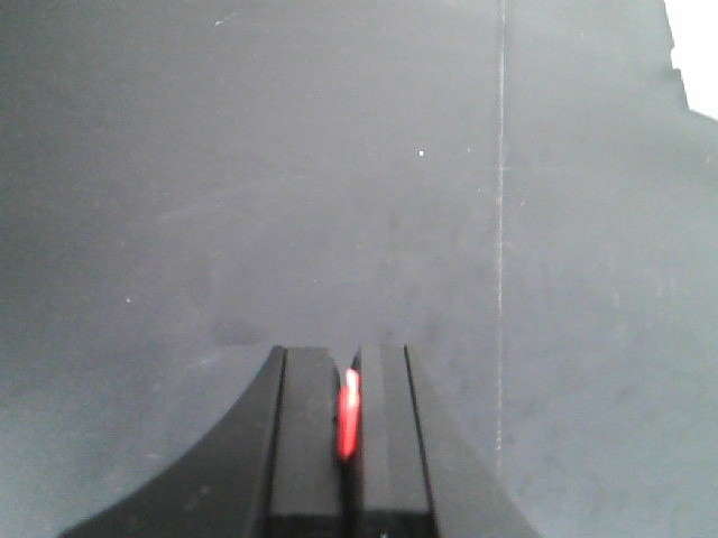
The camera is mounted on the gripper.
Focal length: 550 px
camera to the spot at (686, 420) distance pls 27.2 cm
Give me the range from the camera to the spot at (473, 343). 26.0 cm
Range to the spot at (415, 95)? 33.5 cm
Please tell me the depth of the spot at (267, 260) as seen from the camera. 25.2 cm
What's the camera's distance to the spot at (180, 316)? 22.7 cm
